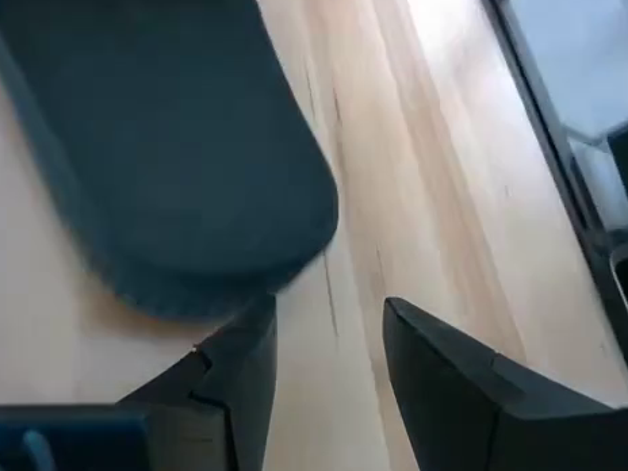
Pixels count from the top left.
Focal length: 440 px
Which is further off, the point at column 278, row 196 or the point at column 368, row 233?
Options: the point at column 278, row 196 | the point at column 368, row 233
the point at column 368, row 233
what is distance of the point at column 397, row 276 to the camera
Options: 8 cm | 17 cm | 4 cm
17 cm
Camera-to-point at column 259, row 102 range?
Options: 23 cm | 16 cm | 11 cm | 34 cm
16 cm
Quick one: depth of the point at column 144, row 10?
Options: 3 cm | 2 cm | 15 cm | 7 cm
15 cm
